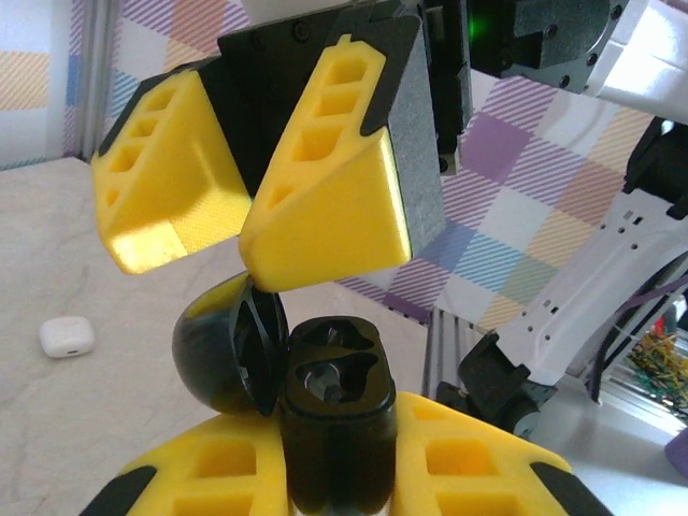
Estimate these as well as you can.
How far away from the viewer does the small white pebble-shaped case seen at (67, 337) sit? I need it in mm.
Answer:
407 mm
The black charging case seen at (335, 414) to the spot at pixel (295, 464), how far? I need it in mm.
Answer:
12 mm
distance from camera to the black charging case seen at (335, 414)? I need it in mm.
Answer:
63 mm
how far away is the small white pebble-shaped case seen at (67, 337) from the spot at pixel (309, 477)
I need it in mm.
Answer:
430 mm
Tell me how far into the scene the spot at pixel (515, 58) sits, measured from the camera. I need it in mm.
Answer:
194 mm
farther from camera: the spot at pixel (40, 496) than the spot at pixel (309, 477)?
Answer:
Yes
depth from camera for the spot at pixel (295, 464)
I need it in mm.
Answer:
67 mm
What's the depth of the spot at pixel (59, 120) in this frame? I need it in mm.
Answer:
747 mm
